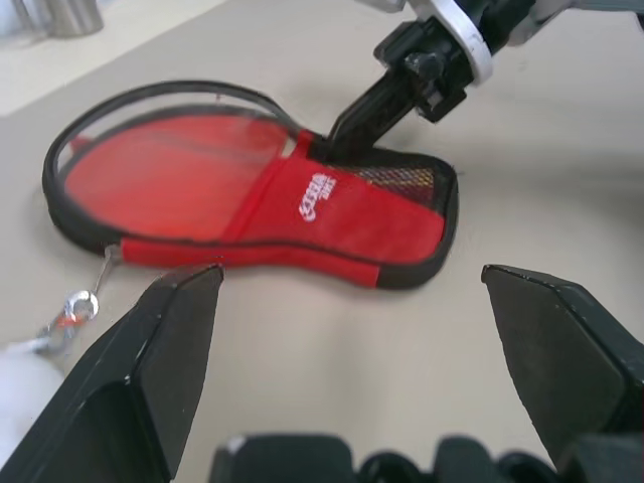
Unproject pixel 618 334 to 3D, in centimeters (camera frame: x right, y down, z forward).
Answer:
(4.9, 1.5, 6.4)

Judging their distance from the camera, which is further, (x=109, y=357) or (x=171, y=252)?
(x=171, y=252)

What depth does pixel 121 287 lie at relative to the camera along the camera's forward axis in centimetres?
21.0

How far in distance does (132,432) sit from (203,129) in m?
0.278

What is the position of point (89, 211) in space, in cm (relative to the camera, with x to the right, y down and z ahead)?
(-14.0, -2.1, 23.5)

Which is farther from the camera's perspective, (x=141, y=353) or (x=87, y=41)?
(x=87, y=41)

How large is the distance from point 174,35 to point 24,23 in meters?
0.201

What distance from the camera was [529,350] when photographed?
0.081 metres

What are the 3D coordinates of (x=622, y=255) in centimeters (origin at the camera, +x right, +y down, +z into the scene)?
(17.0, 0.5, 21.7)

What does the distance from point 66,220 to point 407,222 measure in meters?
0.199

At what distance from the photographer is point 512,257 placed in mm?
219

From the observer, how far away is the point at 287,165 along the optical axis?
0.816 ft

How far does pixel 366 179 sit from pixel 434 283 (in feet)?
0.245

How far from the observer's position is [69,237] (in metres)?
0.232

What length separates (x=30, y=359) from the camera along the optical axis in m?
0.171

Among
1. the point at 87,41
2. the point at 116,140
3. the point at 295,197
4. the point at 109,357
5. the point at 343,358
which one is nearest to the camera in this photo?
the point at 109,357

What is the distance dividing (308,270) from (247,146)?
12.0cm

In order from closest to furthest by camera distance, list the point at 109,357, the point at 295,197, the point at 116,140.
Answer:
the point at 109,357
the point at 295,197
the point at 116,140

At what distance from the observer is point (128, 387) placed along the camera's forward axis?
5.8cm

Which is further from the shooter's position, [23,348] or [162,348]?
[23,348]

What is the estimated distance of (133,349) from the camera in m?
0.062

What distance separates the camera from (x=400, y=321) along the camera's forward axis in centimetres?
19.3

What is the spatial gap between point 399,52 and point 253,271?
15.8cm
